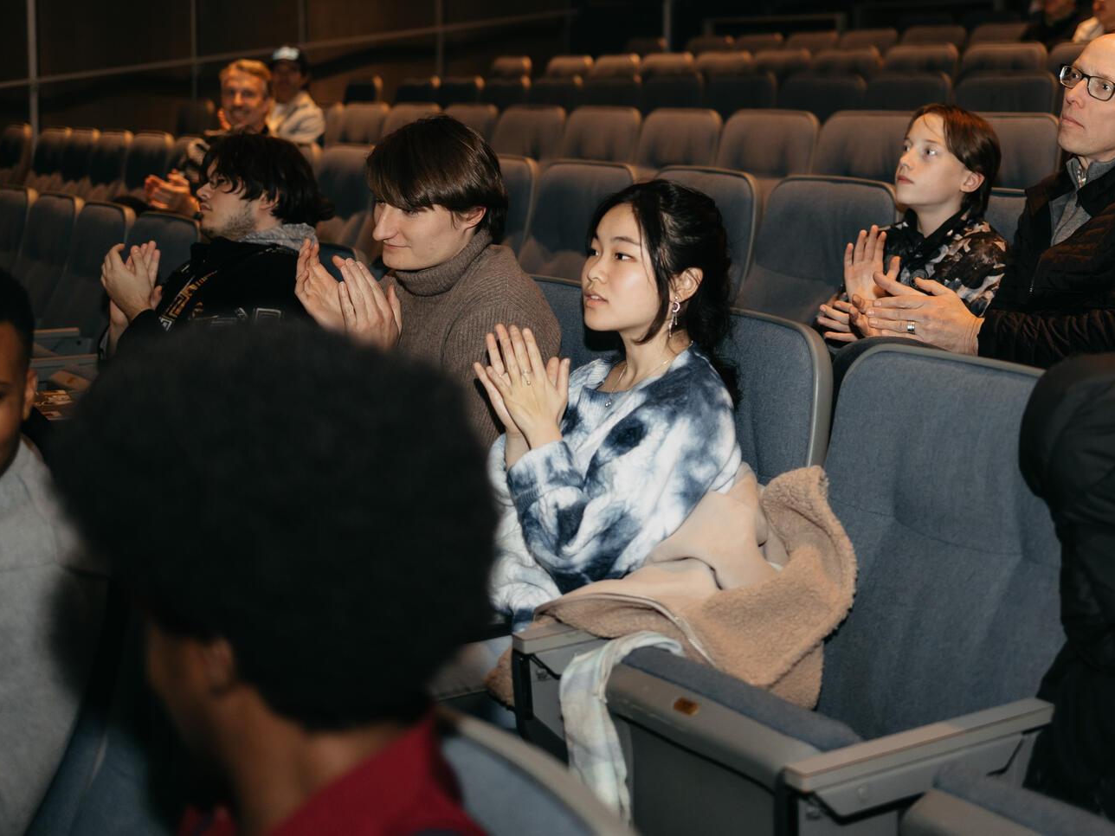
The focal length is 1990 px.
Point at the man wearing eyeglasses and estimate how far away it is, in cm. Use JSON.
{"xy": [1104, 238], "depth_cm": 347.8}
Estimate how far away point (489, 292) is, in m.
3.386
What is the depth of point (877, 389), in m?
2.851
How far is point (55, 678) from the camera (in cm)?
230.9
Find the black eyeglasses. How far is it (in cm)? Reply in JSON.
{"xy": [1097, 85], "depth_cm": 358.6}
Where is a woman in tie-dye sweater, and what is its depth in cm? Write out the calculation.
Location: (618, 407)
Endpoints: (524, 624), (696, 193)
Span in the image = √((696 − 524)² + (624 − 193)²) = 464 px
Actual span ≈ 70.5 cm
Distance = focal length × actual span ÷ span in the image = 1990 × 70.5 ÷ 464 = 302.4 cm
